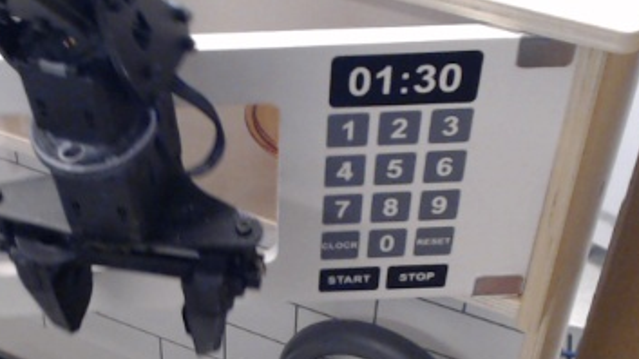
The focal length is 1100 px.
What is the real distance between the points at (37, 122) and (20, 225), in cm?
5.9
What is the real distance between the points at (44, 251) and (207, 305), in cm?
6.4
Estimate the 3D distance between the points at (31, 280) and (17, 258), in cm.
1.3
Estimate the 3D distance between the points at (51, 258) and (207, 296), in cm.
6.1
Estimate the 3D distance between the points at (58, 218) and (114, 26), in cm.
10.6
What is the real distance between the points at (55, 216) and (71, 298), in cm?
5.1
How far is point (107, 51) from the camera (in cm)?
30.1
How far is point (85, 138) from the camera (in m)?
0.338
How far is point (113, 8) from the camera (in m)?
0.290
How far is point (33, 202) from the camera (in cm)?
39.3
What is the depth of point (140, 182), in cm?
36.0
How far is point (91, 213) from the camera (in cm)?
37.0
